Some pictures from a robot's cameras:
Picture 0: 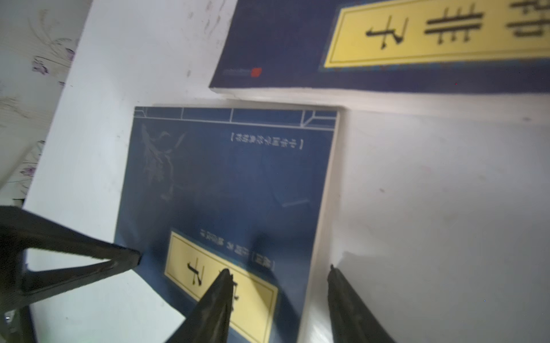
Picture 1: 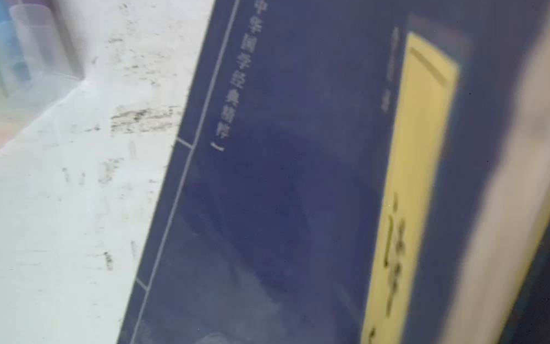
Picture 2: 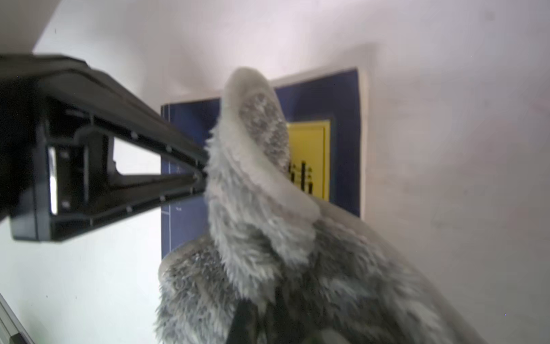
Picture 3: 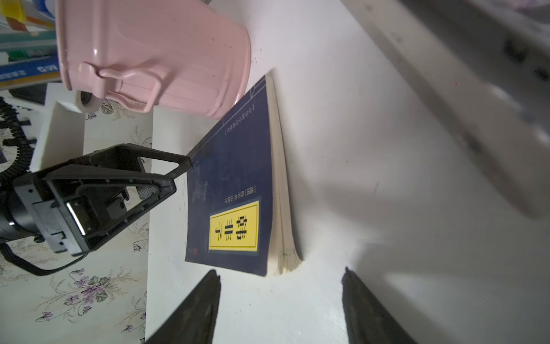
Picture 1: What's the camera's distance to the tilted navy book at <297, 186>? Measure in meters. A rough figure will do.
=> The depth is 0.11 meters.
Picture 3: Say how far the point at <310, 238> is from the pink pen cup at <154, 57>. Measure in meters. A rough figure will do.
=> Around 0.16 meters, point to point.
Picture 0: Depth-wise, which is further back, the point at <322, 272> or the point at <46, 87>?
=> Looks like the point at <46, 87>.
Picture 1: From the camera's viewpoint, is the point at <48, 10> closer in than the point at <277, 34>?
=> No.
